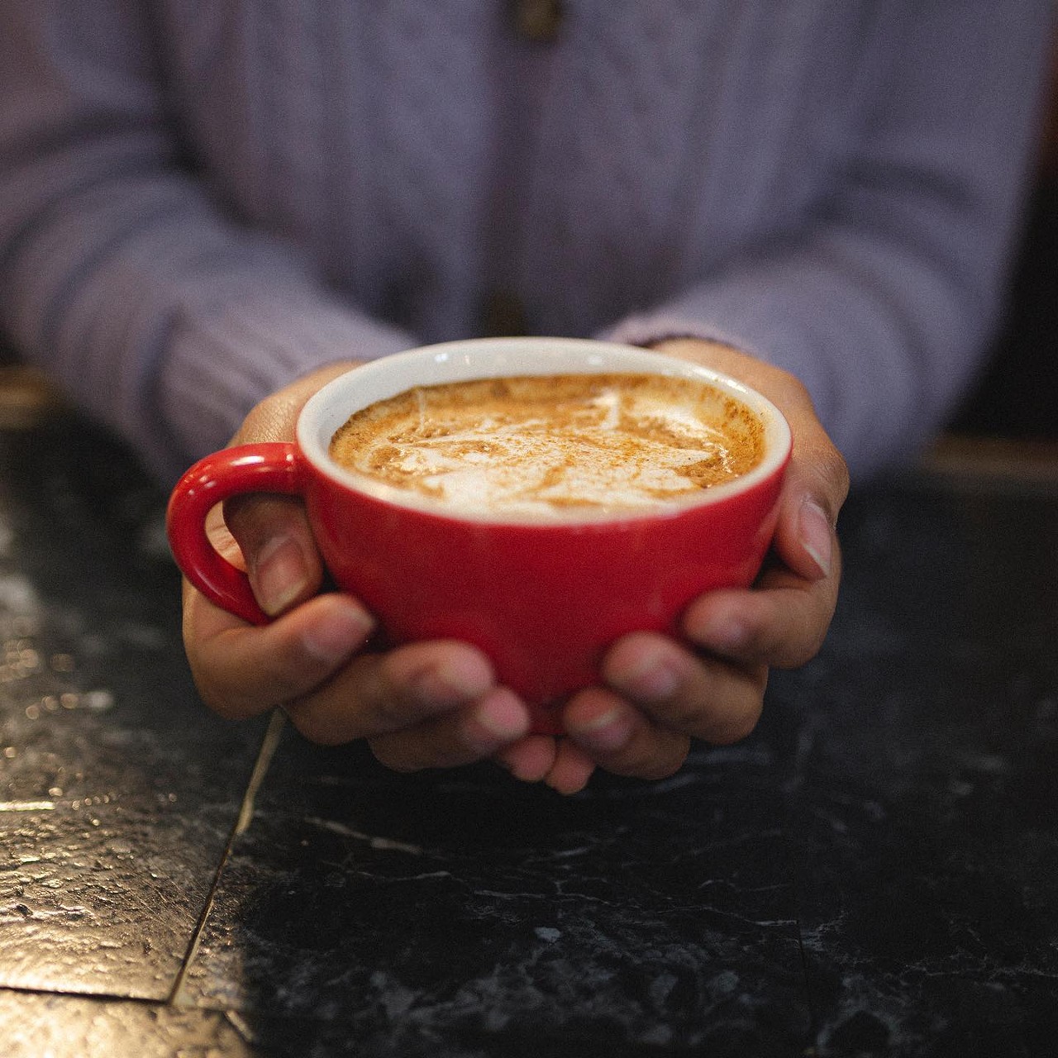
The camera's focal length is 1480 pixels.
- How far into the scene is the white rim of mug seen at 517,363, counting from the camera? (in cm)
= 37.9
- Am I right that the red ceramic mug seen at 493,555 is closer to the camera than the spot at 194,86, or not?
= Yes
- How far is the white rim of mug seen at 517,363 to the red ceramic mug seen at 493,555? (in cm)
= 9.8
